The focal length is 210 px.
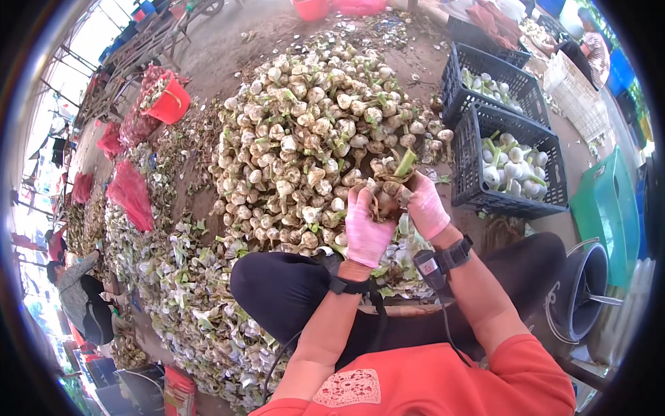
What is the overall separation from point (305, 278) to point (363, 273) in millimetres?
114

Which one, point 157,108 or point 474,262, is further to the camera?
point 157,108

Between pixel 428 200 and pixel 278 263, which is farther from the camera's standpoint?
pixel 278 263

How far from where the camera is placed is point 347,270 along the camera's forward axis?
333mm

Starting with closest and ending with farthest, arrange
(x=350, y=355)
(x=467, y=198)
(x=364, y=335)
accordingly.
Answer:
(x=350, y=355) < (x=364, y=335) < (x=467, y=198)

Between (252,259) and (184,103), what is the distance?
44.18 inches

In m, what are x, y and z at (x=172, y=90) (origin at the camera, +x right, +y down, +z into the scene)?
(-0.863, -0.629, 0.779)

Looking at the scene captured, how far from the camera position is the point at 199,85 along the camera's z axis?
1.021 metres

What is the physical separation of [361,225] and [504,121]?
652 mm

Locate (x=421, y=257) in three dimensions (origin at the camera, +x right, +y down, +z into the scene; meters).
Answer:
(0.138, 0.078, 0.307)

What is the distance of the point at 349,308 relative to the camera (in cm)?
31.8

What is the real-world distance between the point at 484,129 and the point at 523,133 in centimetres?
17.2

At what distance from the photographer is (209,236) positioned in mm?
803

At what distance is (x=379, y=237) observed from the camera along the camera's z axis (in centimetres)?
32.5

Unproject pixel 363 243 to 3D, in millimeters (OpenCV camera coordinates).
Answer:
(48, 55, 324)

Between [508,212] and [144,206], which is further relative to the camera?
[144,206]

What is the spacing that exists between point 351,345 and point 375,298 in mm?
121

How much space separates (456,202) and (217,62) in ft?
5.272

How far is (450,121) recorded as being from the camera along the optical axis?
2.232 feet

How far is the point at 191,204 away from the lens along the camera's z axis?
0.840 meters

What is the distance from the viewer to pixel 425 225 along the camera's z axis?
1.015 feet

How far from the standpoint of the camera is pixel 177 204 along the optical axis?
0.866m

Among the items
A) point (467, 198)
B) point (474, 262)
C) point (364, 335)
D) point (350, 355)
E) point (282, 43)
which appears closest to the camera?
point (474, 262)
